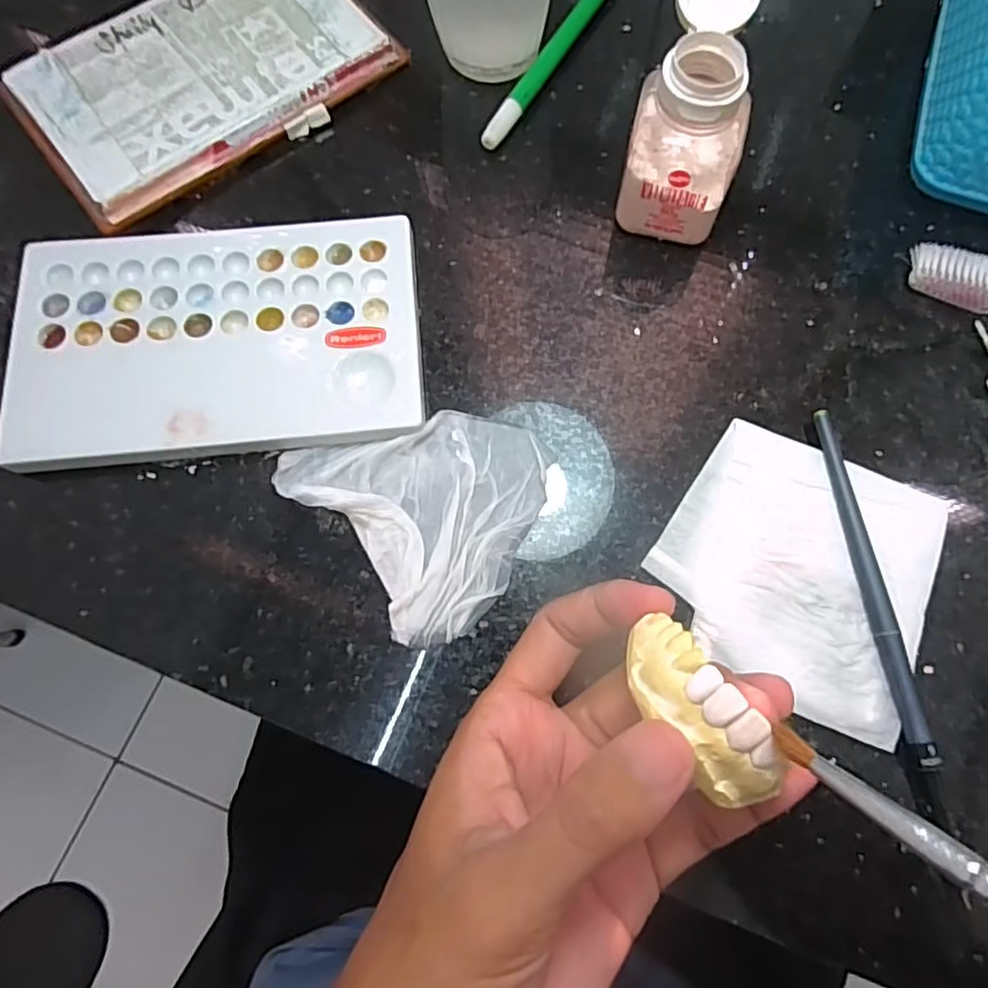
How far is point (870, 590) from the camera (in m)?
0.224
